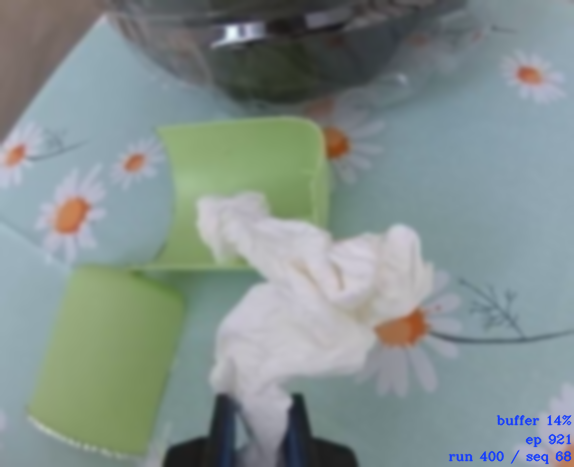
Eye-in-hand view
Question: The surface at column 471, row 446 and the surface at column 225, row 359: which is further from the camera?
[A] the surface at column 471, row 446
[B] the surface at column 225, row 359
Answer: A

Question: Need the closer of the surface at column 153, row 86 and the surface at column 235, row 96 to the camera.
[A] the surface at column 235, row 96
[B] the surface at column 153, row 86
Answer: A

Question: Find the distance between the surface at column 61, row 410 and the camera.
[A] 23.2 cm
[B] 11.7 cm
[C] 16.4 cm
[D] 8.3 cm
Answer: C

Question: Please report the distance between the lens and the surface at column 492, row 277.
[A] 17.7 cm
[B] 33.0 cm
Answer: A

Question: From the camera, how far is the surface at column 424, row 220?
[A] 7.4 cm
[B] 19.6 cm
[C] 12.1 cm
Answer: B

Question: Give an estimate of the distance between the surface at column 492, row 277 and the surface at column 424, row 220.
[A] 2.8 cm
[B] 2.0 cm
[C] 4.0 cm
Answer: C

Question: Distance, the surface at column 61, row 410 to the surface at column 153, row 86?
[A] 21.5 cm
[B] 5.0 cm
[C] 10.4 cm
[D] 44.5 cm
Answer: A

